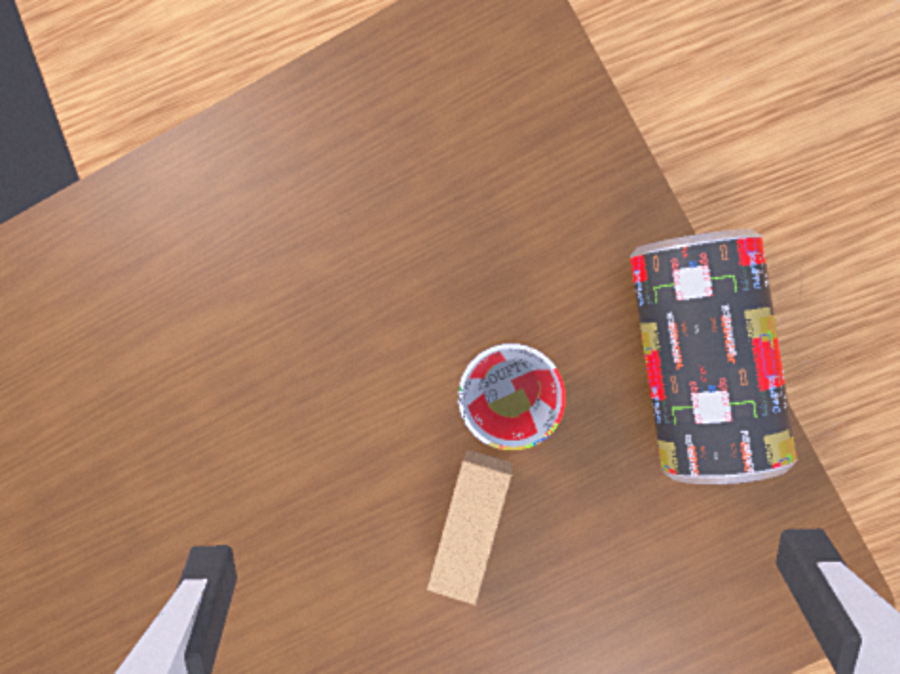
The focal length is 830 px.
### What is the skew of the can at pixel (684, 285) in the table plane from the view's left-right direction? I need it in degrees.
82

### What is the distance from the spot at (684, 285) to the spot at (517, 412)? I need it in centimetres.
12.2

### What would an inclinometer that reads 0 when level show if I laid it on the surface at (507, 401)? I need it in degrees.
1

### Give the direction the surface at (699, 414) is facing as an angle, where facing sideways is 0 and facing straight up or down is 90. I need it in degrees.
61

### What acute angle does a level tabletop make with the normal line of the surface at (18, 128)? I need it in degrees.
90

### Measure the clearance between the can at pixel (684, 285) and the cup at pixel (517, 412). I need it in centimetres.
4.8

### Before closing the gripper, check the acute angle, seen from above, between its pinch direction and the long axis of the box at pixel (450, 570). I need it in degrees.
72

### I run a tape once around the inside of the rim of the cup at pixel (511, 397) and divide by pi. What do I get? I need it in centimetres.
4.9

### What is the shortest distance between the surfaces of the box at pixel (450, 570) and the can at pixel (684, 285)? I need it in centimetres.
7.8

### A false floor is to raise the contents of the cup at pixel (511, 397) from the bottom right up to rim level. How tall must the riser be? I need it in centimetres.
6.1

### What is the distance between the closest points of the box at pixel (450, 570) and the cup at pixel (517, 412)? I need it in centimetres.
1.7

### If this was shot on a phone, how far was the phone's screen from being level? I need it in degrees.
4

